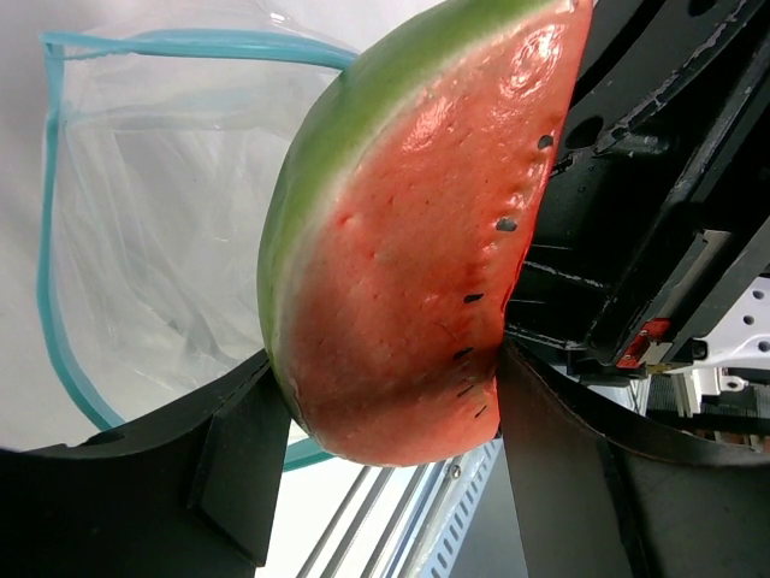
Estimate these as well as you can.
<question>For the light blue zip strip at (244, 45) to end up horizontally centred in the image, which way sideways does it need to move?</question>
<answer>Right</answer>
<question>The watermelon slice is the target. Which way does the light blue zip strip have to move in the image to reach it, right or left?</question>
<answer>Right</answer>
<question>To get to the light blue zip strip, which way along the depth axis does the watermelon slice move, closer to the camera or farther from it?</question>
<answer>Farther</answer>
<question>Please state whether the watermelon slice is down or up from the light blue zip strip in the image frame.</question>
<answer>Down</answer>
